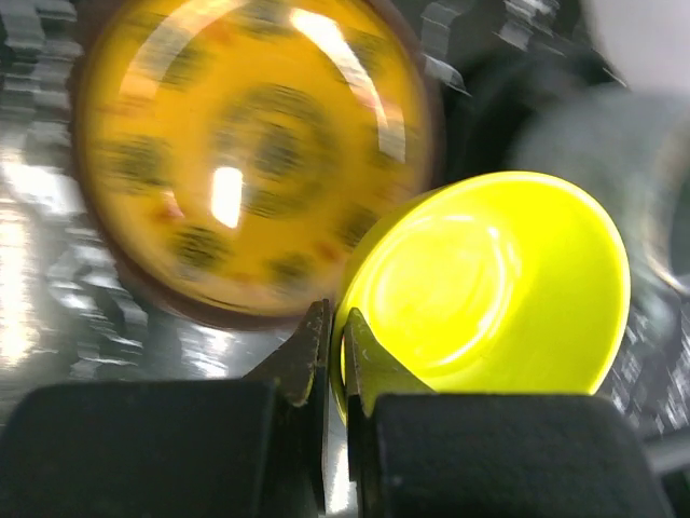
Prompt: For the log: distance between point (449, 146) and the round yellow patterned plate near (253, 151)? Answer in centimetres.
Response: Approximately 9.7 cm.

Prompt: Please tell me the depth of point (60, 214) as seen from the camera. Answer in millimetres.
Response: Somewhere near 154 mm.

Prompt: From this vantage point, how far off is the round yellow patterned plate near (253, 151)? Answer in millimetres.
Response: It's 175 mm away.

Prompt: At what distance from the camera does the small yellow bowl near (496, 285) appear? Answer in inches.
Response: Close to 7.2 in.

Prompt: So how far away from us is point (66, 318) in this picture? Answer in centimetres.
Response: It's roughly 16.3 cm from the lens.

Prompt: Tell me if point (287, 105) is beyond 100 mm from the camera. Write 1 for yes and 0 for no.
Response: 1

